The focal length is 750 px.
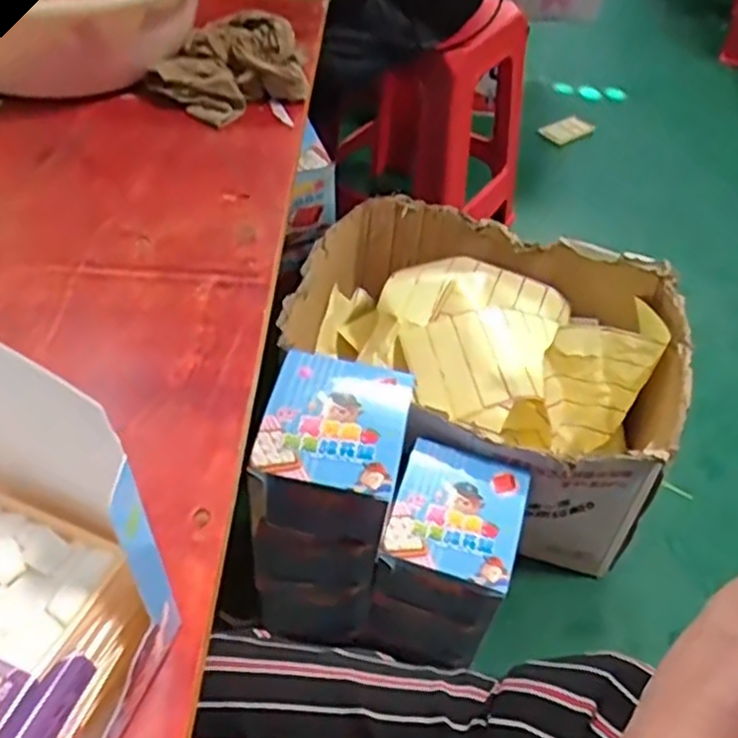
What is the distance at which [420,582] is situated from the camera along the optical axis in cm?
84.3

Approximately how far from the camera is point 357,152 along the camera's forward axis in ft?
5.852

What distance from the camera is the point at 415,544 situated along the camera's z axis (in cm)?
84.0

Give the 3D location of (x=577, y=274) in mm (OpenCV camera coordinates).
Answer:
(330, -149, 1193)

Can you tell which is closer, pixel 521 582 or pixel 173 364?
pixel 173 364

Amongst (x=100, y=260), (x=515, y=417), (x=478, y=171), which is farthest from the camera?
(x=478, y=171)

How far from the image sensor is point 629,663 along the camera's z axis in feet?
1.581

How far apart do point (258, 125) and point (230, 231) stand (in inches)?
5.65

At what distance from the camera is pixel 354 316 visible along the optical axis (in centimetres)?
125.2

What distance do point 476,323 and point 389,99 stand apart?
616mm

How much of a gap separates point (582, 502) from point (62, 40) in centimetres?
76.2

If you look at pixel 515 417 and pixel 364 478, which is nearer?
pixel 364 478

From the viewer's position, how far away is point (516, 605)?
1.087 meters

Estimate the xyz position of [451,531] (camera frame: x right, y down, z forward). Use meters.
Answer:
(0.093, 0.183, 0.848)

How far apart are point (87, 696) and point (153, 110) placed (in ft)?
1.602

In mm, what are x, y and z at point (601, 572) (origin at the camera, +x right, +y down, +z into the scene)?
(340, 298, 1106)

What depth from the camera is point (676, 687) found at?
0.323 meters

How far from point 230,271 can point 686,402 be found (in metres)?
0.676

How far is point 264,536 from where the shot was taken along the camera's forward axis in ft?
2.754

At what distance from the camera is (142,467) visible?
0.400 metres

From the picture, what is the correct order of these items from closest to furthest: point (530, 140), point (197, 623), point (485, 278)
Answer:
point (197, 623) → point (485, 278) → point (530, 140)

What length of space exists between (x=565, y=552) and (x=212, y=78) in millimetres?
788

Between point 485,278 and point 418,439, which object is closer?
point 418,439
